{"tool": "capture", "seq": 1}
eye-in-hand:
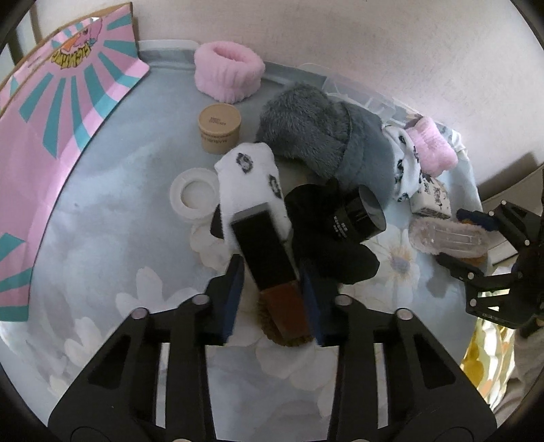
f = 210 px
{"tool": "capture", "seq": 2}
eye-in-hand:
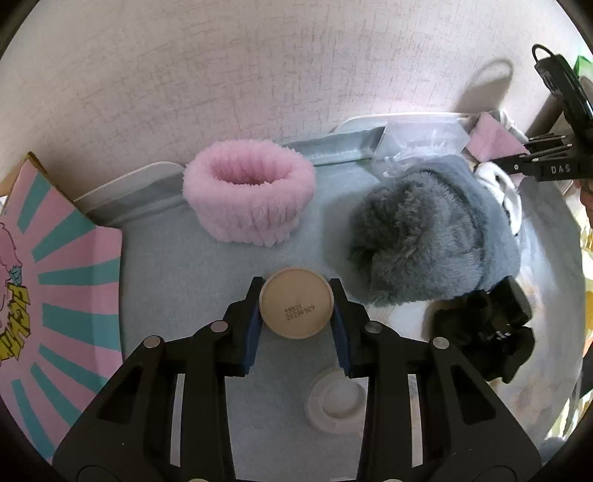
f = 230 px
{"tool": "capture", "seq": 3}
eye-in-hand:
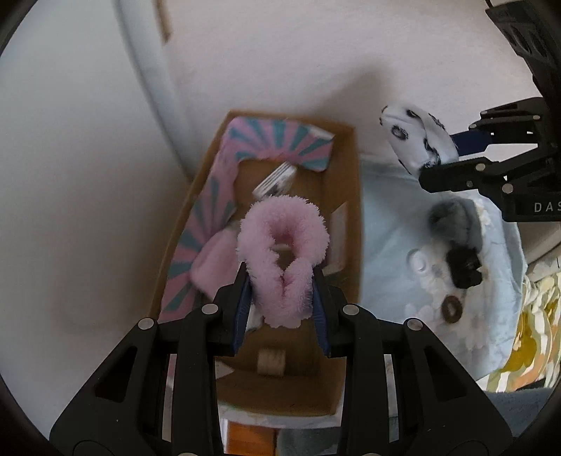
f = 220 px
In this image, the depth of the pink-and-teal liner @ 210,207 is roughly 21.5 cm.
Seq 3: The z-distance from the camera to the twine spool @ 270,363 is 18.5 cm.
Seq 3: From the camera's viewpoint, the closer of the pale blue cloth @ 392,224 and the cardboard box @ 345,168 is the cardboard box.
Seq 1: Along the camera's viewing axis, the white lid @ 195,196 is 11.6 cm out.
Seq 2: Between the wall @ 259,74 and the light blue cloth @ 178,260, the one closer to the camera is the wall.
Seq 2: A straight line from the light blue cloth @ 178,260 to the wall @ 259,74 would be 10.5 cm long.
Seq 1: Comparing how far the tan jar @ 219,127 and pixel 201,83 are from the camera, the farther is pixel 201,83.
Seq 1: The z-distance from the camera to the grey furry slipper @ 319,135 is 12.2 cm.
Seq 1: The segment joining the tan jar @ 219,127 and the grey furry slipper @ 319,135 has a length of 6.4 cm.
